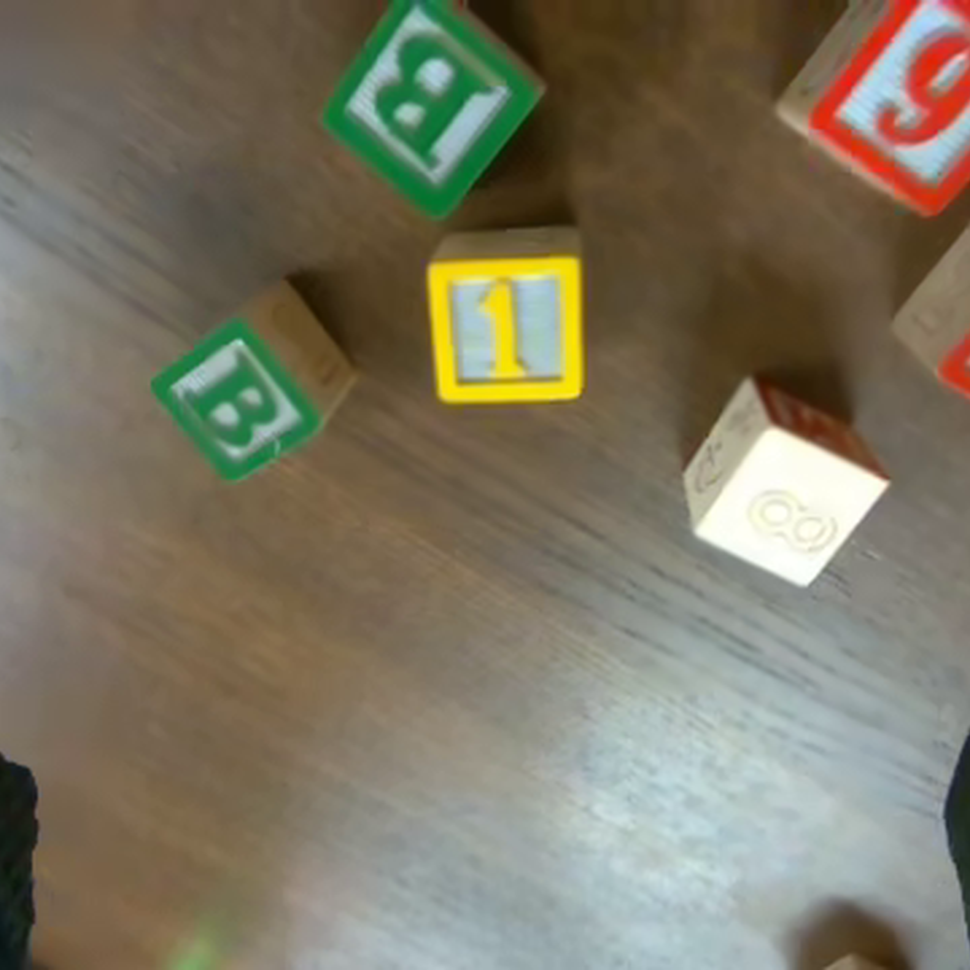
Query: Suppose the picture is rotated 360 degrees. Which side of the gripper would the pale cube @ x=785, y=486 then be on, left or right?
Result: Right.
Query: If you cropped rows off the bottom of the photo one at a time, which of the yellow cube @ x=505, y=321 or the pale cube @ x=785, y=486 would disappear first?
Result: The pale cube.
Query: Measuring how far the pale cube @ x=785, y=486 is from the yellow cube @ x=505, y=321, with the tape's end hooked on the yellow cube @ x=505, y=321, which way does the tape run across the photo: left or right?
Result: Right.
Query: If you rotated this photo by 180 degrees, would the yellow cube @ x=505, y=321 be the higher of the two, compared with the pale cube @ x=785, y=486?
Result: No.
